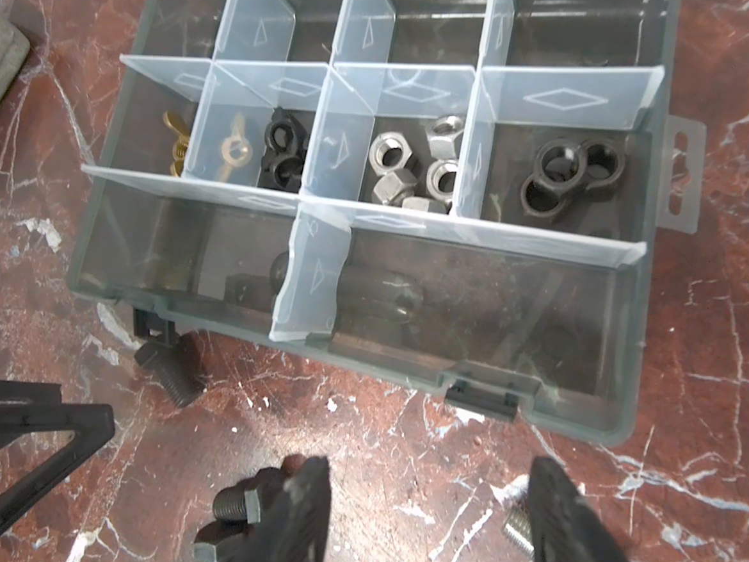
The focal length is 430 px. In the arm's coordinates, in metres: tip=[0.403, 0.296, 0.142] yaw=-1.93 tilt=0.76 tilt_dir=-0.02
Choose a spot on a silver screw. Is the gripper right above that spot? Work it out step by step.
Silver screw: pixel (516, 527)
Where the gripper would land: (478, 420)
Gap right in the image ≈ 0.006 m
Gap up in the image ≈ -0.052 m
Image right, in the arm's axes = (cos(yaw), sin(yaw)) = (cos(-1.93), sin(-1.93)) = (-0.352, -0.936)
Image up, in the arm's axes = (-sin(yaw), cos(yaw)) = (0.936, -0.352)
Move = gap right * image right + gap up * image up = 0.006 * (-0.352, -0.936) + (-0.052) * (0.936, -0.352) = (-0.051, 0.013) m
Goal = tip + move = (0.403, 0.296) + (-0.051, 0.013) = (0.352, 0.309) m
Distance to move = sqrt((-0.051)^2 + 0.013^2) = 0.053 m
Lined up (within 0.02 m)? 0.053 >= 0.02, so no
